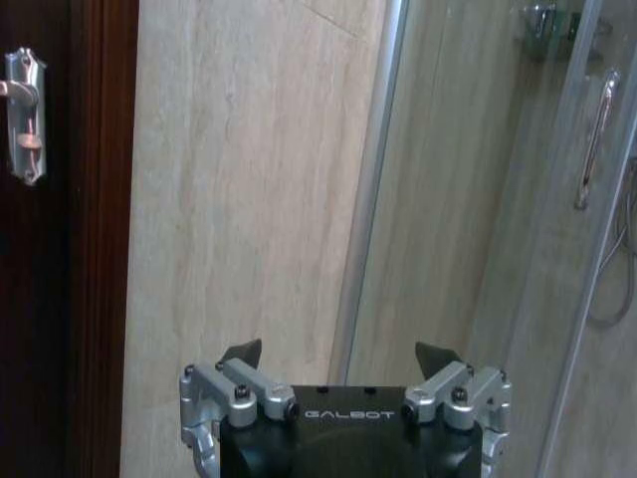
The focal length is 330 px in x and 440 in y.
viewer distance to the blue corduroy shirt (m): No blue corduroy shirt in this image.
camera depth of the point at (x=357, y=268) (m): 0.808
